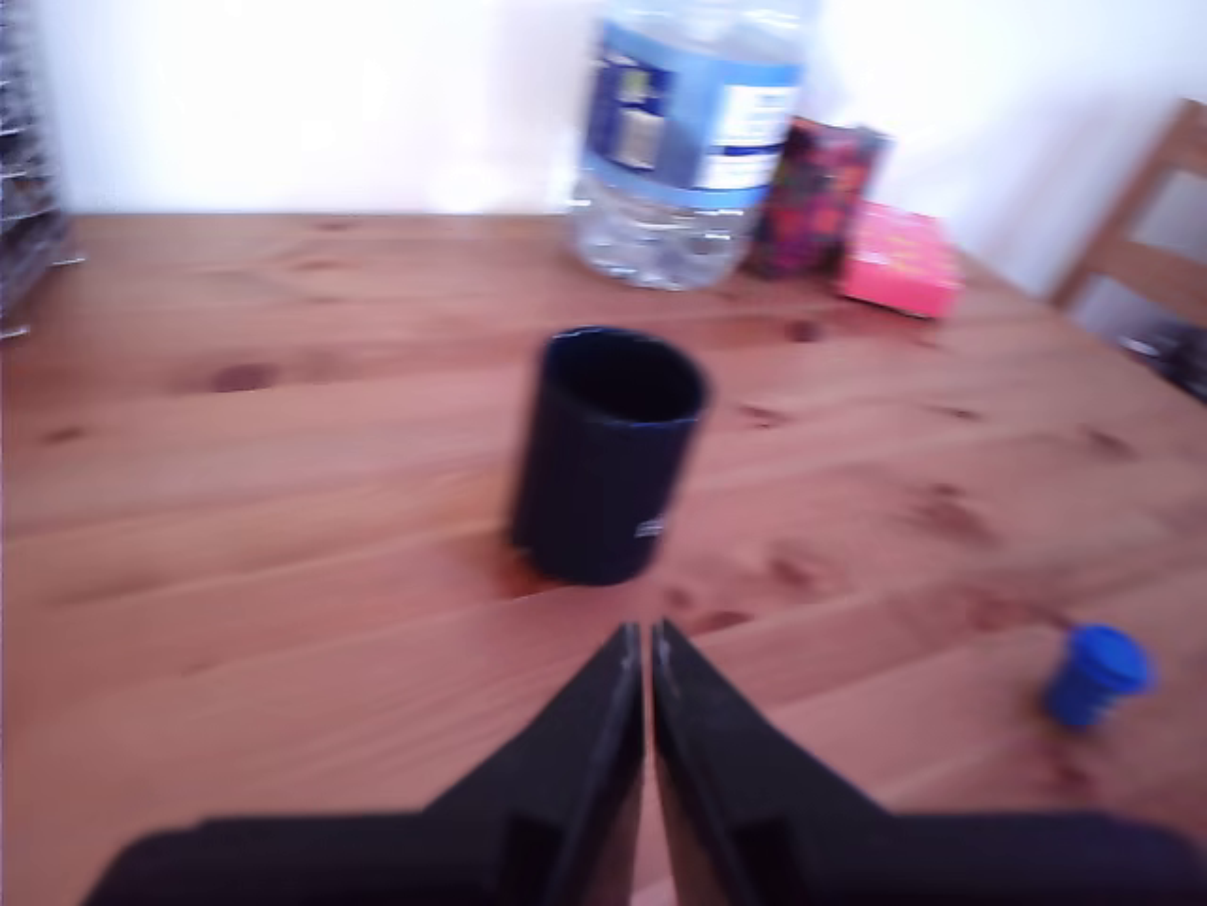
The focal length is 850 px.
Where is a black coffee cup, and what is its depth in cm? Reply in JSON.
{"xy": [623, 397], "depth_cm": 43.0}
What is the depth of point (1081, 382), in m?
0.689
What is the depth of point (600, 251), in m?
0.671
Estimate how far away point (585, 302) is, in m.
0.634
